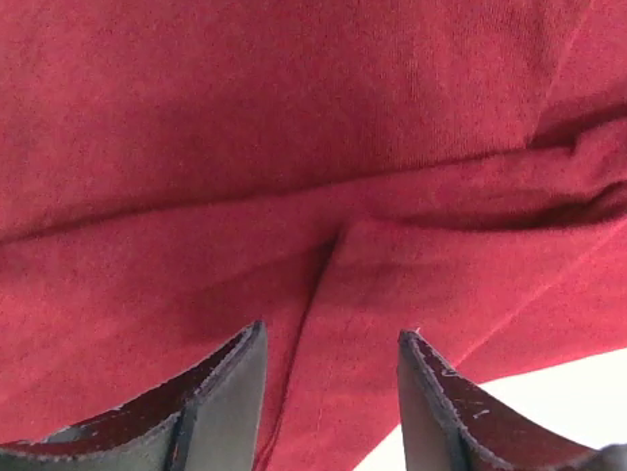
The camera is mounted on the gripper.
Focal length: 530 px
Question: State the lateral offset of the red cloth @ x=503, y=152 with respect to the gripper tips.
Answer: right 2.0 inches

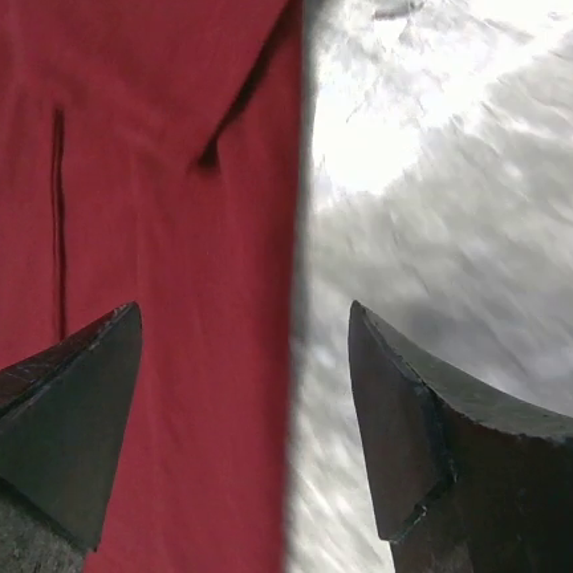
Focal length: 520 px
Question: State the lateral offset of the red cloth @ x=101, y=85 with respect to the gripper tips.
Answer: left 2.2 inches

